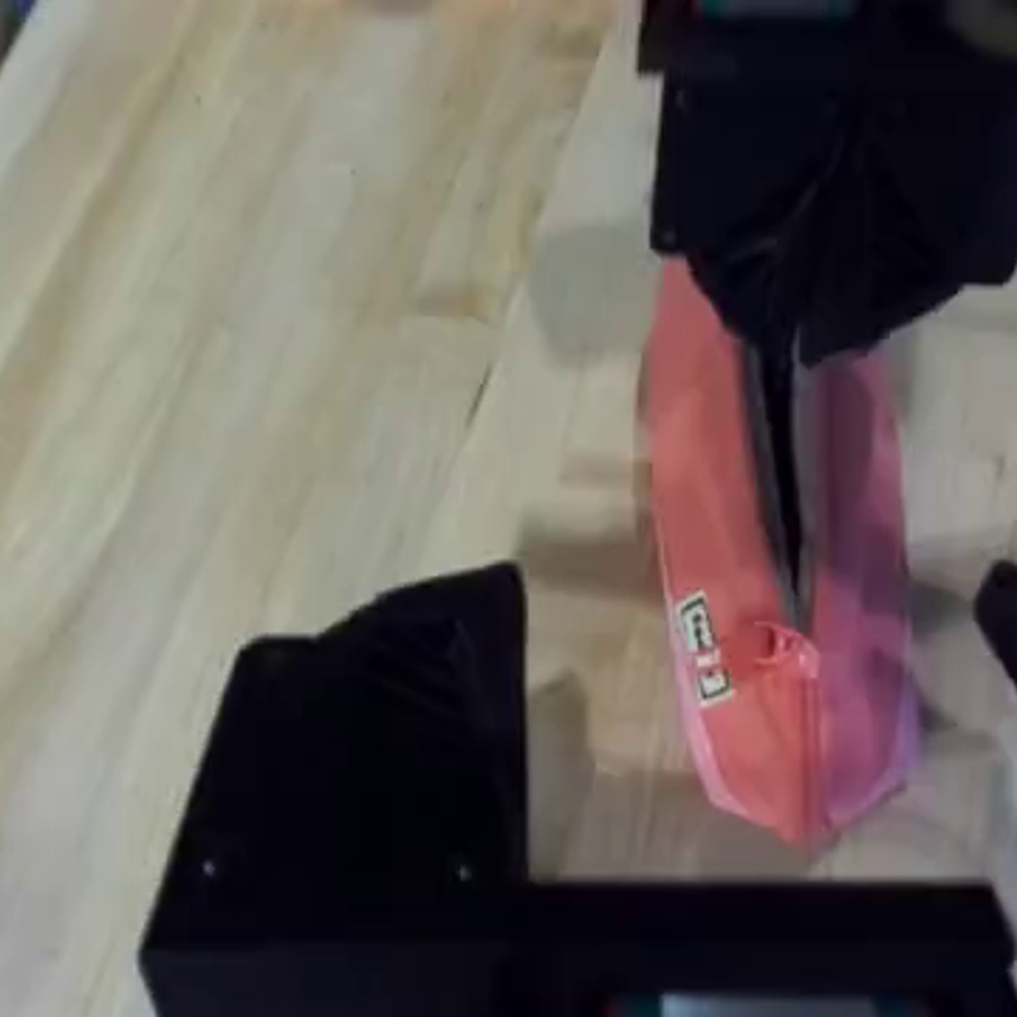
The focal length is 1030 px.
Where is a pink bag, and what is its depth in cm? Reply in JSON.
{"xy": [789, 620], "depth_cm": 30.1}
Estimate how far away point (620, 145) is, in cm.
47.5
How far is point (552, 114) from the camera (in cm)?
48.7
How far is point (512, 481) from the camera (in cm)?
42.9
